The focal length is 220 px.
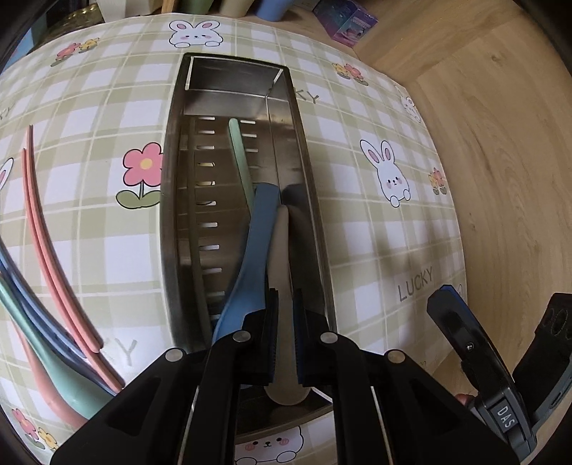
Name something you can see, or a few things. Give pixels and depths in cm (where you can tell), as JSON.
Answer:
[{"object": "blue utensil", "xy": [250, 258], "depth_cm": 13.9}, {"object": "desk", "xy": [358, 229], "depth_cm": 20.8}, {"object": "long steel tray", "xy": [179, 222]}, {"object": "pale green utensil", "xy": [240, 154], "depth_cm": 16.5}, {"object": "beige utensil", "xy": [282, 258], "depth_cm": 14.4}]

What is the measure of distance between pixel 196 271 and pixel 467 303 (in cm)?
49.6

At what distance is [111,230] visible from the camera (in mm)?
117

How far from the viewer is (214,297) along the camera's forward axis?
141mm

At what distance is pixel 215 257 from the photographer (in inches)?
5.77

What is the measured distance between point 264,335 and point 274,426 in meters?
0.080

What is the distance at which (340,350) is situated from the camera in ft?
0.232

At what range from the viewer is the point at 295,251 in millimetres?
156

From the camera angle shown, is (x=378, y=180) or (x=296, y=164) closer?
(x=296, y=164)

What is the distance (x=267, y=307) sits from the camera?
0.102 meters

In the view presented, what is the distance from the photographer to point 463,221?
340 millimetres

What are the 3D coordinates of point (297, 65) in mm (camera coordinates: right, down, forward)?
(17, -232, 229)

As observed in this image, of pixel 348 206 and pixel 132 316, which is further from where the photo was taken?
pixel 348 206

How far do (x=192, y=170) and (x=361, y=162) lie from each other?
0.602 feet

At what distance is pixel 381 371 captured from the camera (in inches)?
2.47

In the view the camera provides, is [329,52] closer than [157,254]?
No

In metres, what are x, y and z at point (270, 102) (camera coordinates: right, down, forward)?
(-0.014, -0.131, 0.185)

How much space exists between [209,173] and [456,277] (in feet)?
1.366
